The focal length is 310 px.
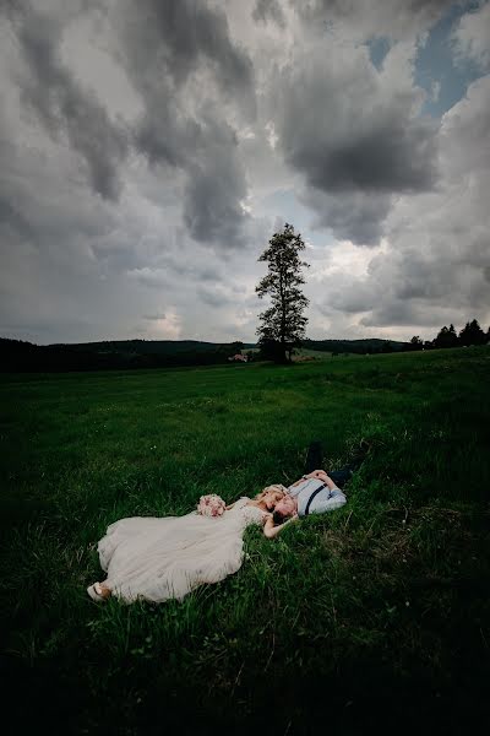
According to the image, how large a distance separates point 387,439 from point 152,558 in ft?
17.4

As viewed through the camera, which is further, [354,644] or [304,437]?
[304,437]

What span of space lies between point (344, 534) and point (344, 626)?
1.45m

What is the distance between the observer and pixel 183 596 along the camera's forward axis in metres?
3.46

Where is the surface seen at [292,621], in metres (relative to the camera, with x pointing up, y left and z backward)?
(-2.54, -0.47, -3.12)

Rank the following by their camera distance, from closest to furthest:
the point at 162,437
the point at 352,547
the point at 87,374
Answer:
1. the point at 352,547
2. the point at 162,437
3. the point at 87,374

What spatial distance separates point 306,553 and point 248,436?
503 centimetres

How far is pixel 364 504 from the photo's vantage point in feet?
16.6

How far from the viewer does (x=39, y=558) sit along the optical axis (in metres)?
4.10

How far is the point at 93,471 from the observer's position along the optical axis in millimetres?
7262

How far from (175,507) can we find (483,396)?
10086 millimetres

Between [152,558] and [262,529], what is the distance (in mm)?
1771

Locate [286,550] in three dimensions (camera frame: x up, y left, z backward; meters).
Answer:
(-2.38, -0.54, -4.08)

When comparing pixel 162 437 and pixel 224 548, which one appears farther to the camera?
pixel 162 437

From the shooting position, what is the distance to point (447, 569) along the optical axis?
3.50 m

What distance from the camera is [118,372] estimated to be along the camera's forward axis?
5116 centimetres

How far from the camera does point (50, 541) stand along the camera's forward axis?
456 cm

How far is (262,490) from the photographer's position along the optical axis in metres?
6.46

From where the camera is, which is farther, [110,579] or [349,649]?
[110,579]

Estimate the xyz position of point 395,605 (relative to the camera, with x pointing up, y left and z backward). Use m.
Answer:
(-2.44, -1.54, -3.20)

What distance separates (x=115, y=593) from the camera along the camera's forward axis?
341cm

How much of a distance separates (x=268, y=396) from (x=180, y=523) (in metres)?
11.0

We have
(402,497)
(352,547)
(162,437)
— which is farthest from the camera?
(162,437)
